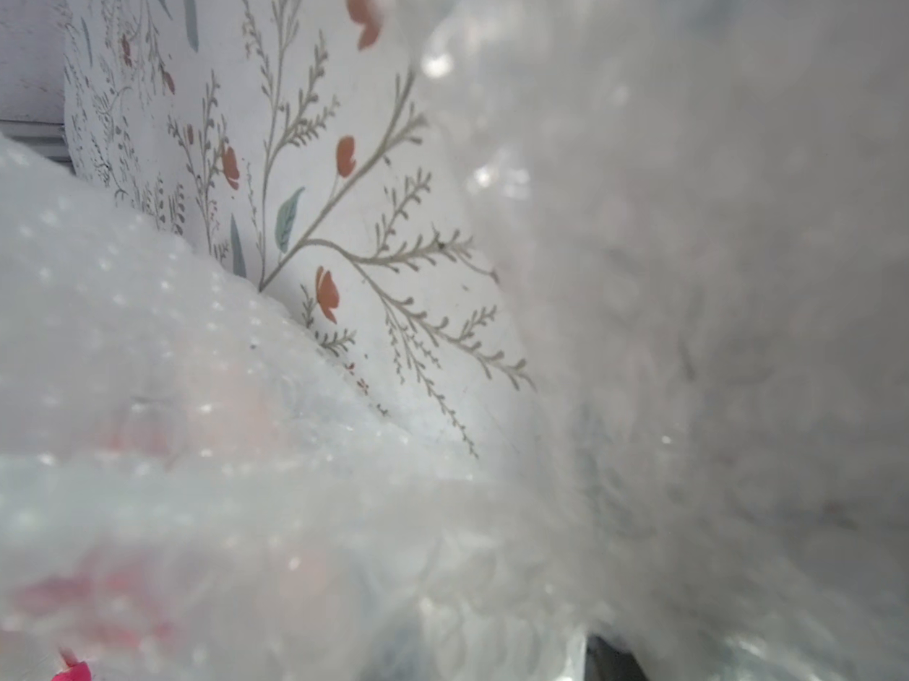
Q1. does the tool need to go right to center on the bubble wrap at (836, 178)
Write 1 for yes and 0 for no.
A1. 1

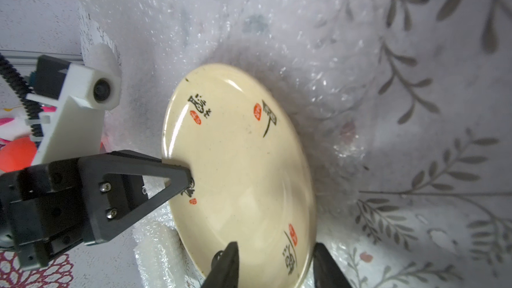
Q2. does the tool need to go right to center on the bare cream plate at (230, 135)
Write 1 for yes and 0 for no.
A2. 0

